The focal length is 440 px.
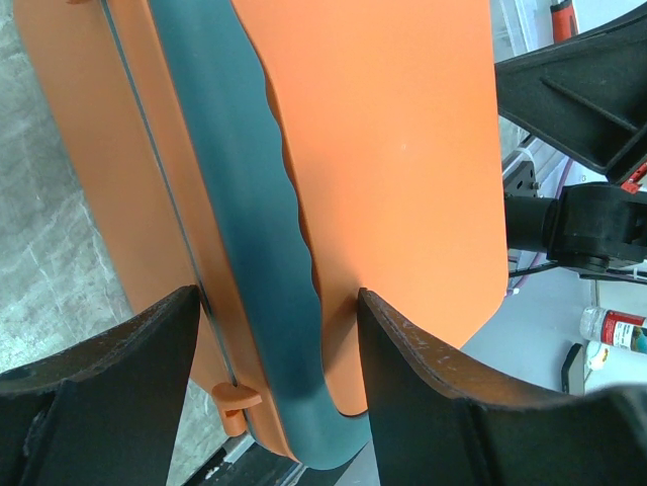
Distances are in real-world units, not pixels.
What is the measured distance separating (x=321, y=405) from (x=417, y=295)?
0.059 meters

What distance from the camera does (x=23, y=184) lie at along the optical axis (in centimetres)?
20.6

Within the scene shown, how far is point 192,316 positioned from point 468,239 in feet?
0.414

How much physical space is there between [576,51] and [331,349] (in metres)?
0.180

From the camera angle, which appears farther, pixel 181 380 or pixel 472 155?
pixel 472 155

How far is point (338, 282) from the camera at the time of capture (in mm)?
144

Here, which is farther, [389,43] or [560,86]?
[560,86]

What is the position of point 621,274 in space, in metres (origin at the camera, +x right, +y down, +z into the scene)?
(0.471, 0.051, 0.719)

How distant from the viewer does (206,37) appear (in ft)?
0.337

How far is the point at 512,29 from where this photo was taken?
17.74 inches

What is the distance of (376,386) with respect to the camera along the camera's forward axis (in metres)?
0.113

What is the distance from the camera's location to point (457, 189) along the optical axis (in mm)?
187

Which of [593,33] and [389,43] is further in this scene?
[593,33]

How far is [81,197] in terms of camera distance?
22.6 cm

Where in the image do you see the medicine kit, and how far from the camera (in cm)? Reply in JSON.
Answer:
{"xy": [394, 152], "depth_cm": 15.5}

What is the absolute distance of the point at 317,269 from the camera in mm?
137

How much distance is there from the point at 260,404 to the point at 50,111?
181 mm

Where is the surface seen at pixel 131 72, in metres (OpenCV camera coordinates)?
(-0.050, -0.044, 0.110)
